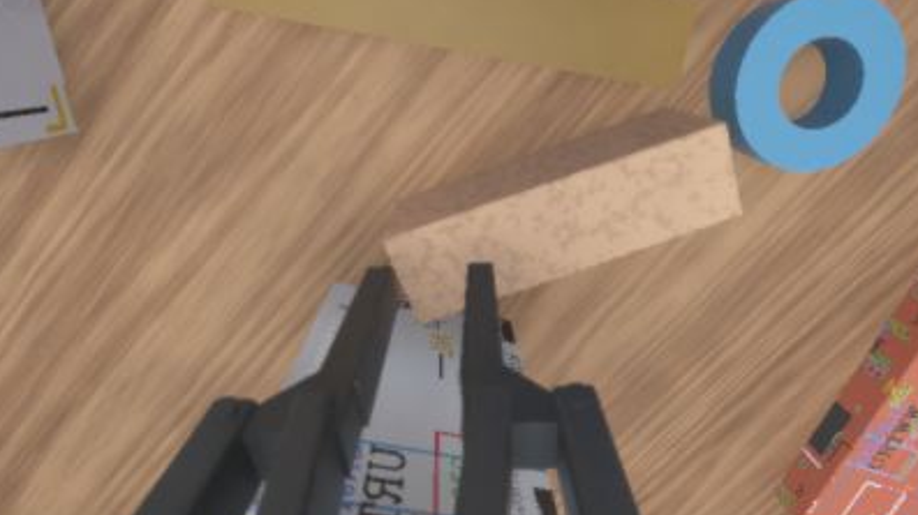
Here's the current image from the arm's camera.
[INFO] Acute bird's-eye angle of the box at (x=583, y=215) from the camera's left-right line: 20 degrees
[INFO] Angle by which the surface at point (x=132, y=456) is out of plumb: 90 degrees
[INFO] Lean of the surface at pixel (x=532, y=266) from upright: 90 degrees
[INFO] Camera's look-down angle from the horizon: 67 degrees
